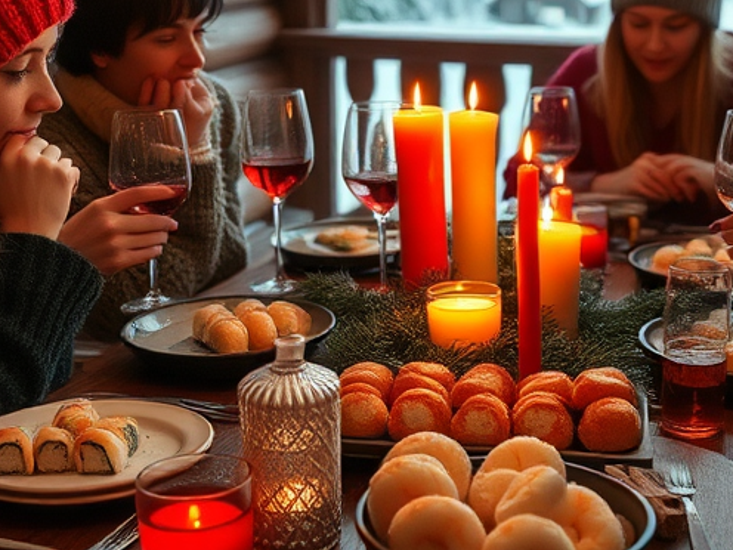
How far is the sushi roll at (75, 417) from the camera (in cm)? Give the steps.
Edges: (52, 420), (99, 420)
True size ≈ 4.7 cm
Size in pixels = 99 − 52 = 47 px
Focal length ≈ 1220 px
Distance from the camera = focal length × true size ÷ size in pixels = 1220 × 4.7 ÷ 47 = 122.0 cm
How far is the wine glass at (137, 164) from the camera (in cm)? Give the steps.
Edges: (149, 108), (149, 311)
True size ≈ 27.7 cm
Size in pixels = 311 − 108 = 203 px
Distance from the camera = focal length × true size ÷ size in pixels = 1220 × 27.7 ÷ 203 = 166.5 cm
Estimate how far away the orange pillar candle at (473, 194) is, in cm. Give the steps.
Edges: (474, 82), (473, 280)
True size ≈ 25.8 cm
Size in pixels = √((474 − 473)² + (280 − 82)²) = 198 px
Distance from the camera = focal length × true size ÷ size in pixels = 1220 × 25.8 ÷ 198 = 159.0 cm
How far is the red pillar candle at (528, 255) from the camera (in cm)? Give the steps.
Edges: (529, 161), (528, 375)
True size ≈ 22.4 cm
Size in pixels = √((529 − 528)² + (375 − 161)²) = 214 px
Distance from the camera = focal length × true size ÷ size in pixels = 1220 × 22.4 ÷ 214 = 127.7 cm
